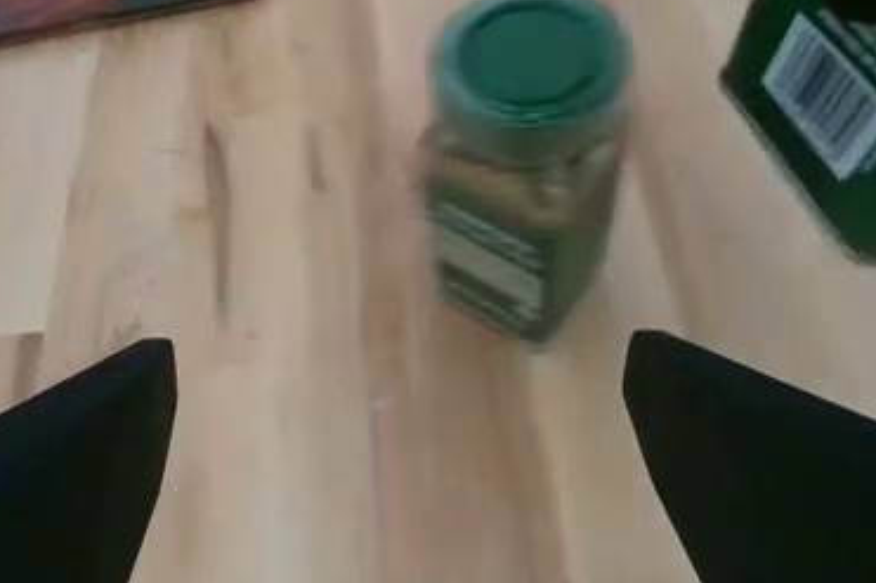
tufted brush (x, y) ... Not in view
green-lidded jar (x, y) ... x=520, y=154
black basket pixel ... No black basket visible
